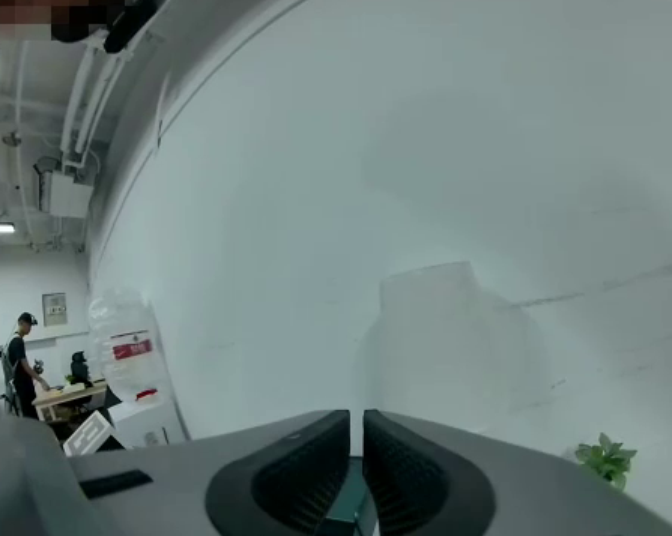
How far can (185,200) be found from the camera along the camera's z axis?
758 millimetres

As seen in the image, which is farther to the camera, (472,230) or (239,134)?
(239,134)

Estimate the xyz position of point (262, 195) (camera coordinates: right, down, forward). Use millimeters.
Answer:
(-175, -172, 530)

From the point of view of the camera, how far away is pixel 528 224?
0.26 m

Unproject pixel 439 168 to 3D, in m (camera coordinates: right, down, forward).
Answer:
(0.160, -0.161, 0.328)

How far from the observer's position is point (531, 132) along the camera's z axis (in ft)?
0.83

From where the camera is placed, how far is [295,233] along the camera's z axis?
468 millimetres

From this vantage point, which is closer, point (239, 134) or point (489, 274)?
point (489, 274)

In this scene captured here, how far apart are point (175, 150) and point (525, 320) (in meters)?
1.31

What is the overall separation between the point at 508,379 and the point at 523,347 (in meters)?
0.05

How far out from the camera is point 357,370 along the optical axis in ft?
1.22

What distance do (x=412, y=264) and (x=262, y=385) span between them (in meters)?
0.45

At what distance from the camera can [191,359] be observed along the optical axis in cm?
71.2

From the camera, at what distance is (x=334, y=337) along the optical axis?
1.330 feet

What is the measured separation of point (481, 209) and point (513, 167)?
0.275 ft

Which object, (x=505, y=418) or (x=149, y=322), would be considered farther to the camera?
(x=149, y=322)

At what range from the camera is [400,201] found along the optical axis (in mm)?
359
